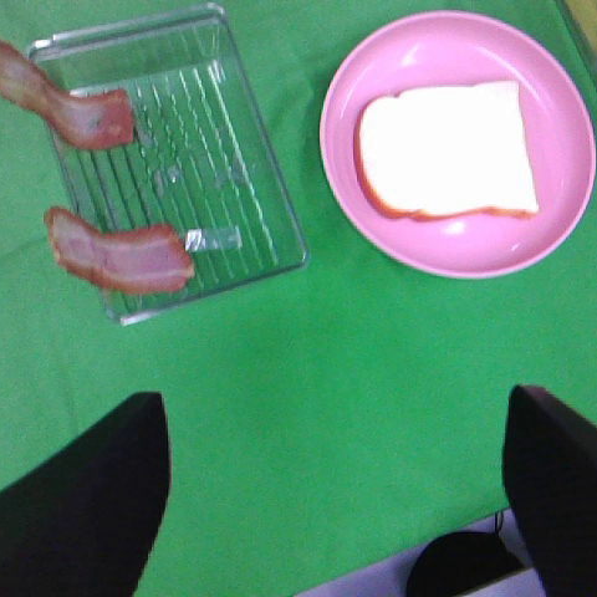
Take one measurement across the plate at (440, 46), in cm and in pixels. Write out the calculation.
Actual span: about 20.8 cm
Edges: (321, 144), (593, 144)
Span in the image = 593 - 321 = 272 px
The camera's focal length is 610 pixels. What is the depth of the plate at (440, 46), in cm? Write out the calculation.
Depth = focal length * actual span / span in the image = 610 * 20.8 / 272 = 46.6 cm
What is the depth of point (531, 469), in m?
0.107
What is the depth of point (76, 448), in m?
0.093
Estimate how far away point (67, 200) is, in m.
0.431
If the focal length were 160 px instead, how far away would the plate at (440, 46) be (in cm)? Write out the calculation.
Depth = focal length * actual span / span in the image = 160 * 20.8 / 272 = 12.2 cm
